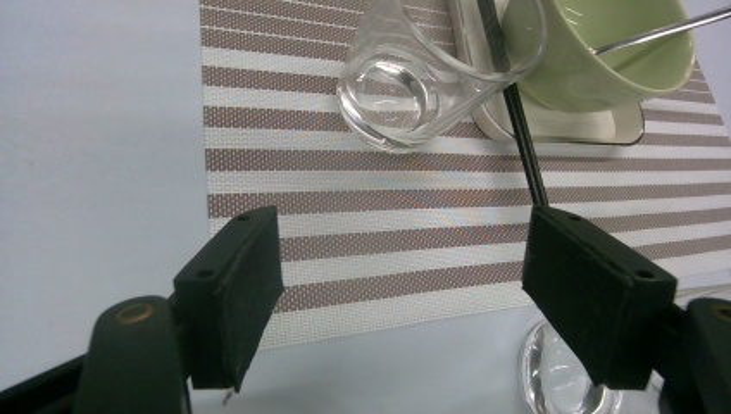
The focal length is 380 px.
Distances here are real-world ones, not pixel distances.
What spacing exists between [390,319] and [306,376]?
4.8 cm

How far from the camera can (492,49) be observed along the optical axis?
0.24m

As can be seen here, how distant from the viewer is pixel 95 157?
15.9 centimetres

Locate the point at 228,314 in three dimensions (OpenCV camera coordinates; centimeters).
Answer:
(-2.6, 2.0, 7.0)

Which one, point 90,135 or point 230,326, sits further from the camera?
point 90,135

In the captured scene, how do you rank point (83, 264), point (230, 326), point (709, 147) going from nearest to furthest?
point (230, 326), point (83, 264), point (709, 147)

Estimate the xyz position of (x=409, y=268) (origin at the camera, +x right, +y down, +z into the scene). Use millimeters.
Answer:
(23, 32, 197)

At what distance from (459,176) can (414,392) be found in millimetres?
121

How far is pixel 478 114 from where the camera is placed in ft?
0.76

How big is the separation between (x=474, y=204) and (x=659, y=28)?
0.561 ft

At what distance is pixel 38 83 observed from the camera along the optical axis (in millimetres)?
159

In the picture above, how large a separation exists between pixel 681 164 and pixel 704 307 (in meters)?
0.33

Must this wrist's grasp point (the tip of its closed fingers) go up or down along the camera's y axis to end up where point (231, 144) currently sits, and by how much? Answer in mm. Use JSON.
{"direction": "up", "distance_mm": 38}

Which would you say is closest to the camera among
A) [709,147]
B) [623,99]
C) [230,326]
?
[230,326]

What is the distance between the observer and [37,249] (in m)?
0.14

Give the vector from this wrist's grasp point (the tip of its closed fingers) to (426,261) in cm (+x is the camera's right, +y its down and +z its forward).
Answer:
(2.3, 2.2, 8.8)

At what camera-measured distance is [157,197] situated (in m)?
0.16

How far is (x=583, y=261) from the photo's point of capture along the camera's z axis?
79mm

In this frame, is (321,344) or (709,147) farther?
(709,147)

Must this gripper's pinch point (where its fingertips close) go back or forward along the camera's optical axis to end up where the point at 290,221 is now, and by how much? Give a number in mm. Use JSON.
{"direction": "forward", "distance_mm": 68}

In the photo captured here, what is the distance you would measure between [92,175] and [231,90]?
0.07m

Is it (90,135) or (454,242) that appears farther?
(454,242)

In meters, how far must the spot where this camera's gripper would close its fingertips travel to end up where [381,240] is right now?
0.08

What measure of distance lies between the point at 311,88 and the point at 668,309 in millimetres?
182

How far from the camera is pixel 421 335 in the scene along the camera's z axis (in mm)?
189

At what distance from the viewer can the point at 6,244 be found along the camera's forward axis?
0.14 m

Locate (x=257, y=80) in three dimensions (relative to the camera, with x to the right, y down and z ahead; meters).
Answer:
(-0.057, -0.067, 0.196)
